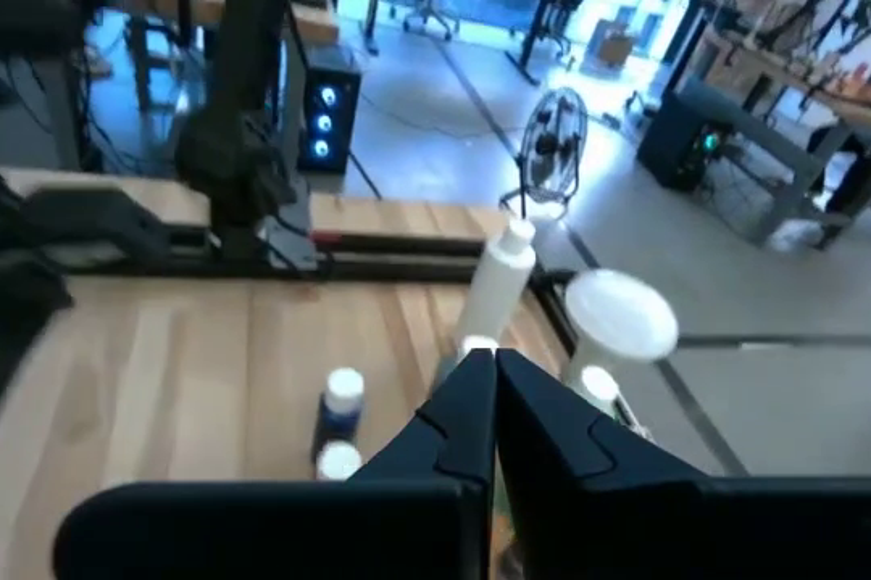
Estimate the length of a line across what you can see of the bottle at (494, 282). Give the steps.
Actual span: about 4.8 cm
Edges: (475, 275), (522, 293)
Span in pixels = sqrt((522 - 475)^2 + (293 - 275)^2) = 50 px
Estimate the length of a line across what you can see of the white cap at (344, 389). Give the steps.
Actual span: about 3.2 cm
Edges: (344, 368), (344, 413)
Span in pixels = 413 - 368 = 45 px
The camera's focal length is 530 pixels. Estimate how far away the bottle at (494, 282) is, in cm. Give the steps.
Distance from the camera = focal length * actual span / span in pixels = 530 * 4.8 / 50 = 50.9 cm
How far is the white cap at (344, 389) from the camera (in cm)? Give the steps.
Distance from the camera = focal length * actual span / span in pixels = 530 * 3.2 / 45 = 37.7 cm
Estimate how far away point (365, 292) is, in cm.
60.8
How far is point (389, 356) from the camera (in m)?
0.541
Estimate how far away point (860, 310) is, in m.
2.760
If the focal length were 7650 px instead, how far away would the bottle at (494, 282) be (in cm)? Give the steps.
Distance from the camera = focal length * actual span / span in pixels = 7650 * 4.8 / 50 = 734.4 cm
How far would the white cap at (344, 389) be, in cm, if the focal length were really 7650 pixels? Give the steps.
Distance from the camera = focal length * actual span / span in pixels = 7650 * 3.2 / 45 = 544.0 cm
